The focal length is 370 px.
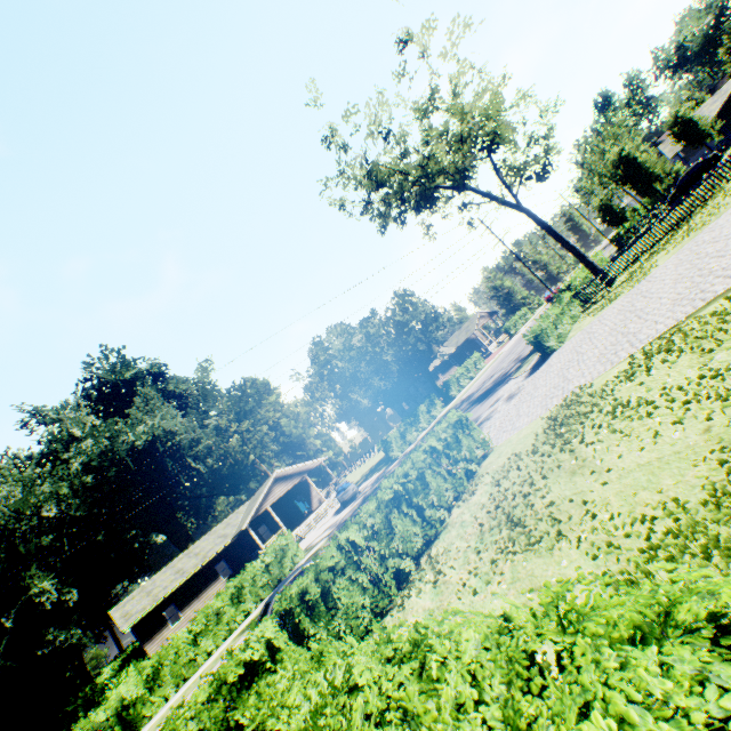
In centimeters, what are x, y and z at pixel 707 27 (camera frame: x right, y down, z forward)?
(7248, -7151, 7744)

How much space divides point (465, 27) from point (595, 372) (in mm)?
21330

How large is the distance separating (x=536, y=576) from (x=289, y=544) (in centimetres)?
2206

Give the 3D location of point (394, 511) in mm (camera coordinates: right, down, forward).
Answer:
(812, 4062, 10195)

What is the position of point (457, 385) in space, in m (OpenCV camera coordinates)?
(10.55, 2.29, 41.94)

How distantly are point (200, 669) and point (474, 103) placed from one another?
3557 cm

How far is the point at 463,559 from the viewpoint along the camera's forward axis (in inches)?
327

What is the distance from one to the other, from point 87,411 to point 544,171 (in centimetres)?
6313

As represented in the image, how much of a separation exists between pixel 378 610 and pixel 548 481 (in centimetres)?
495

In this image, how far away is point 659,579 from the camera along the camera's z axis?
3.99 meters

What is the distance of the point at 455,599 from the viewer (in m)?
7.21

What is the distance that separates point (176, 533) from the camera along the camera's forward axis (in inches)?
2093

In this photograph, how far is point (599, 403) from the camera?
26.0ft

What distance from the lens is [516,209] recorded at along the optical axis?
27719 millimetres

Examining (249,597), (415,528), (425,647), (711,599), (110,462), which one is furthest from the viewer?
(110,462)

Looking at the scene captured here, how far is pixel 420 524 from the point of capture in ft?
33.7

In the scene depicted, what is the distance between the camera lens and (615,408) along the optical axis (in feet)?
24.0

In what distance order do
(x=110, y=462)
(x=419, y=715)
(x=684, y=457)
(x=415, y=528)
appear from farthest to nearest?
(x=110, y=462) > (x=415, y=528) > (x=684, y=457) > (x=419, y=715)

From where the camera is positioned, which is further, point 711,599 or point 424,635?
point 424,635

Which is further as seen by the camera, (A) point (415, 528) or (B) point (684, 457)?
(A) point (415, 528)

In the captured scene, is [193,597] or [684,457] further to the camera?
[193,597]

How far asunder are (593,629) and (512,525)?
597 cm

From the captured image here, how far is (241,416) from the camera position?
198 feet
